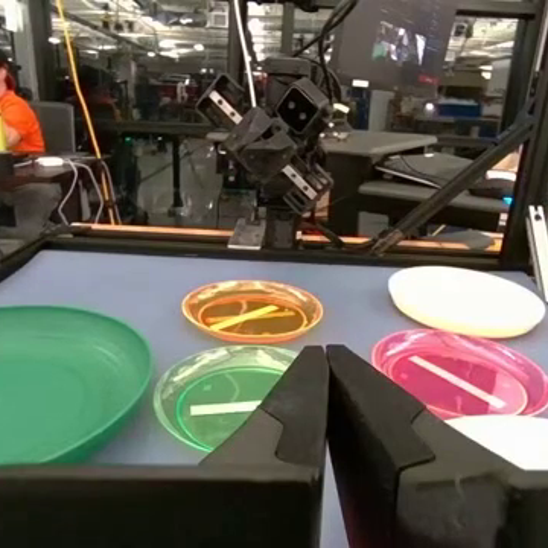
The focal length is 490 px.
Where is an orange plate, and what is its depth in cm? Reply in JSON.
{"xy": [248, 311], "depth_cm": 58.0}
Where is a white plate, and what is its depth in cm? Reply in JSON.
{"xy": [465, 302], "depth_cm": 64.3}
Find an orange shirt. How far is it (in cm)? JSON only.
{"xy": [19, 114], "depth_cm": 221.4}
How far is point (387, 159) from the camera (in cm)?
117.2
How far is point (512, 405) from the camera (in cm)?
41.8
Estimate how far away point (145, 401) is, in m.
0.401
